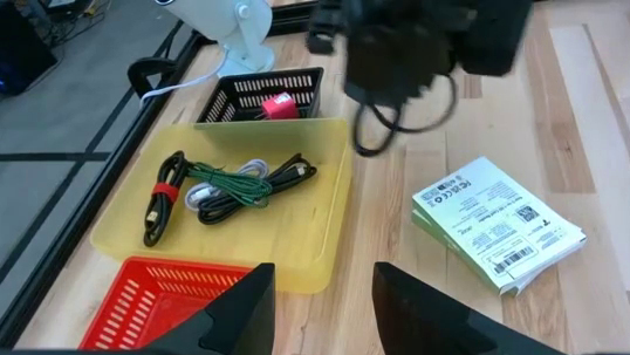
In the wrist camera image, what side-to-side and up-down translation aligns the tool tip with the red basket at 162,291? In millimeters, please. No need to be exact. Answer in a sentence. Move 150 mm left and 159 mm down to align with the red basket at 162,291.
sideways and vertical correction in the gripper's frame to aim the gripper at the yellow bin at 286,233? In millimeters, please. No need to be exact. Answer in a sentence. To line the gripper up with the yellow bin at 286,233 in its own frame, it should move 19 mm left and 107 mm down.
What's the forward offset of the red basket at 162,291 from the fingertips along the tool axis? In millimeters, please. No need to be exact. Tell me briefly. Estimated 253 mm.
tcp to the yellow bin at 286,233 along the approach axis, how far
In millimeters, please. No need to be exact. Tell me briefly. Approx. 288 mm.
